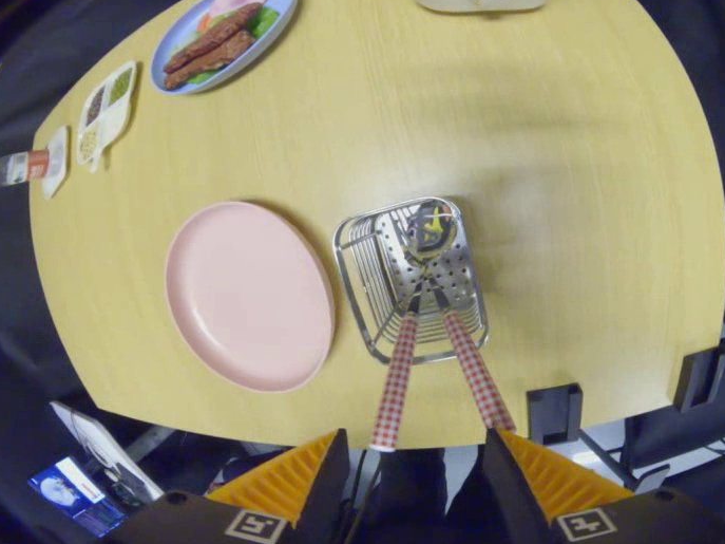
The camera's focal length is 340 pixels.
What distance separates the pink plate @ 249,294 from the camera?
33.2 centimeters

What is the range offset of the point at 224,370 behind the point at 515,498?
26.8 centimeters

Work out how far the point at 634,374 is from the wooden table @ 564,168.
23.7 centimeters

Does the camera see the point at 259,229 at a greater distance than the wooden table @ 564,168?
Yes

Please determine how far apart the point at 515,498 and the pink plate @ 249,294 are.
30.9 centimeters

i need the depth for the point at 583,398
25.7 centimeters

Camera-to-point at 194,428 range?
42.7 centimeters

